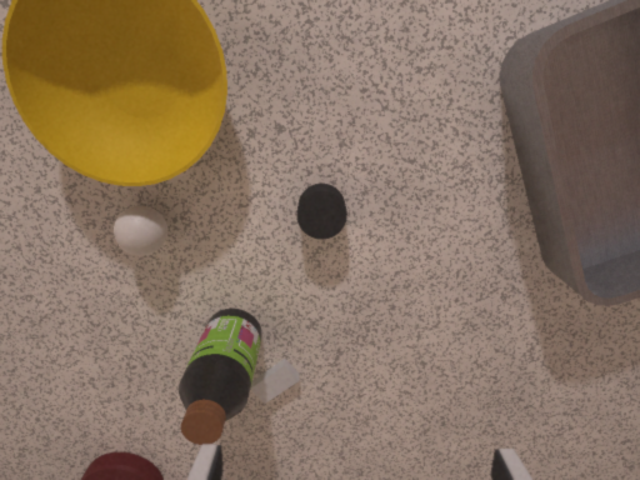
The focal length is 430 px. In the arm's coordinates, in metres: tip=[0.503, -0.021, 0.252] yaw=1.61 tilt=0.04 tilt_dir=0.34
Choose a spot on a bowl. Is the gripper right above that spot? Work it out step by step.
Bowl: pixel (116, 84)
Spot straight below the gripper: (331, 212)
Error right in the picture ≈ -0.174 m
Error up in the picture ≈ 0.099 m
Picture right, in the arm's axes = (cos(yaw), sin(yaw)) = (cos(1.61), sin(1.61)) = (-0.039, 0.999)
Picture up, in the arm's axes = (-sin(yaw), cos(yaw)) = (-0.999, -0.039)
Move = error right × picture right + error up × picture up = -0.174 × (-0.039, 0.999) + 0.099 × (-0.999, -0.039) = (-0.092, -0.178) m
Target = tip + move = (0.503, -0.021) + (-0.092, -0.178) = (0.411, -0.199) m
Distance to move = √((-0.092)² + (-0.178)²) = 0.200 m
Lined up (within 0.02 m)? 0.200 ≥ 0.02, so no
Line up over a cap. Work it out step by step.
Cap: pixel (321, 211)
Spot straight below the gripper: (331, 212)
Error right in the picture ≈ -0.008 m
Error up in the picture ≈ 0.000 m
Picture right, in the arm's axes = (cos(yaw), sin(yaw)) = (cos(1.61), sin(1.61)) = (-0.039, 0.999)
Picture up, in the arm's axes = (-sin(yaw), cos(yaw)) = (-0.999, -0.039)
Move = error right × picture right + error up × picture up = -0.008 × (-0.039, 0.999) + 0.000 × (-0.999, -0.039) = (0.000, -0.008) m
Target = tip + move = (0.503, -0.021) + (0.000, -0.008) = (0.503, -0.029) m
Distance to move = √(0.000² + (-0.008)²) = 0.008 m
Lined up already (within 0.02 m)? 0.008 < 0.02, so yes
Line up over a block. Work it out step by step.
Block: pixel (275, 380)
Spot straight below the gripper: (331, 212)
Error right in the picture ≈ -0.053 m
Error up in the picture ≈ -0.181 m
Picture right, in the arm's axes = (cos(yaw), sin(yaw)) = (cos(1.61), sin(1.61)) = (-0.039, 0.999)
Picture up, in the arm's axes = (-sin(yaw), cos(yaw)) = (-0.999, -0.039)
Move = error right × picture right + error up × picture up = -0.053 × (-0.039, 0.999) + (-0.181) × (-0.999, -0.039) = (0.183, -0.046) m
Target = tip + move = (0.503, -0.021) + (0.183, -0.046) = (0.686, -0.067) m
Distance to move = √(0.183² + (-0.046)²) = 0.189 m
Lined up already (within 0.02 m)? 0.189 ≥ 0.02, so no
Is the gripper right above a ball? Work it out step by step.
Ball: pixel (140, 230)
Spot straight below the gripper: (331, 212)
Error right in the picture ≈ -0.156 m
Error up in the picture ≈ -0.013 m
Picture right, in the arm's axes = (cos(yaw), sin(yaw)) = (cos(1.61), sin(1.61)) = (-0.039, 0.999)
Picture up, in the arm's axes = (-sin(yaw), cos(yaw)) = (-0.999, -0.039)
Move = error right × picture right + error up × picture up = -0.156 × (-0.039, 0.999) + (-0.013) × (-0.999, -0.039) = (0.019, -0.155) m
Target = tip + move = (0.503, -0.021) + (0.019, -0.155) = (0.522, -0.176) m
Distance to move = √(0.019² + (-0.155)²) = 0.156 m
Lined up (within 0.02 m)? 0.156 ≥ 0.02, so no
